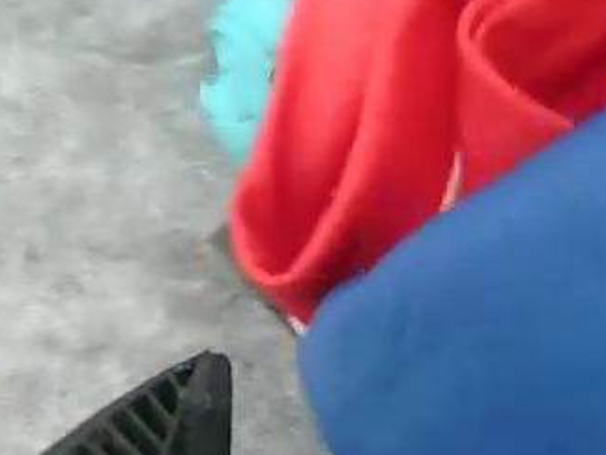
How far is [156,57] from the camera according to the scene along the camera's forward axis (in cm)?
17.5

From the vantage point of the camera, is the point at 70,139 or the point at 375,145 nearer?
the point at 375,145

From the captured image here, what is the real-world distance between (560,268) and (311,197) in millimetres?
45

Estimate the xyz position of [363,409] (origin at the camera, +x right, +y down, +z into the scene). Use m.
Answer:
(0.008, 0.023, 0.109)

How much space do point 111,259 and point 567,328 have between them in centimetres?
10.5

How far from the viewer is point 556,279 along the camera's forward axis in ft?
0.322

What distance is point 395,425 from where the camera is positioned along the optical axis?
0.354 ft

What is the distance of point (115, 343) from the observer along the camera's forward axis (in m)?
0.176

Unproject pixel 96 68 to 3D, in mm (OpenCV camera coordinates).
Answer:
(-43, -33, 175)

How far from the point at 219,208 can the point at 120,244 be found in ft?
0.072

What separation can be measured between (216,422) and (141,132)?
80mm

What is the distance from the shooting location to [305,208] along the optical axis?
132 millimetres

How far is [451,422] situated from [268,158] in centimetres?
4.9

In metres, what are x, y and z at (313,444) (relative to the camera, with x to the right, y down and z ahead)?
(0.002, 0.046, 0.179)

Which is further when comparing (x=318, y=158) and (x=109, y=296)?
(x=109, y=296)

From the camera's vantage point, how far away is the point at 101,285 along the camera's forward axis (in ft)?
0.577

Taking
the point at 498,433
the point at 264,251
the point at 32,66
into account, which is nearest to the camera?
the point at 498,433

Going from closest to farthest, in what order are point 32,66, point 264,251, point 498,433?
point 498,433, point 264,251, point 32,66

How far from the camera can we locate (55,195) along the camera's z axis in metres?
0.175

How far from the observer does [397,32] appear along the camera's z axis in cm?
12.6

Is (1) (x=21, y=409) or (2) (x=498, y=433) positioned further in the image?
(1) (x=21, y=409)

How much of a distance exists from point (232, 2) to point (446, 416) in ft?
0.284

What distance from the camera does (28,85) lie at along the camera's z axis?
0.571 feet
